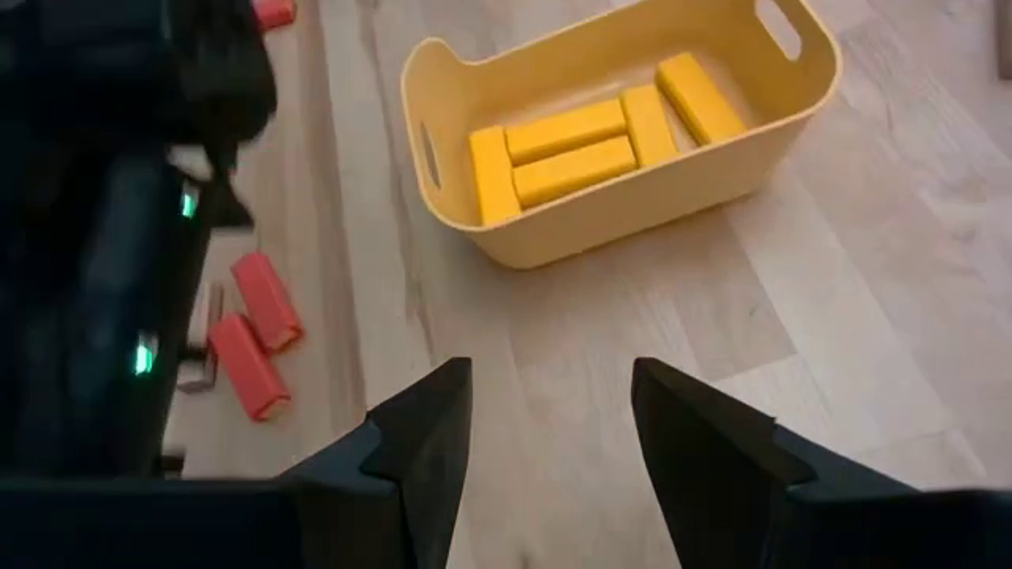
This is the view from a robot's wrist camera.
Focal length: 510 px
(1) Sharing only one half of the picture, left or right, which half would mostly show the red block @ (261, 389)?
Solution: left
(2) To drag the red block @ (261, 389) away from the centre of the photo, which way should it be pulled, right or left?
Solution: left
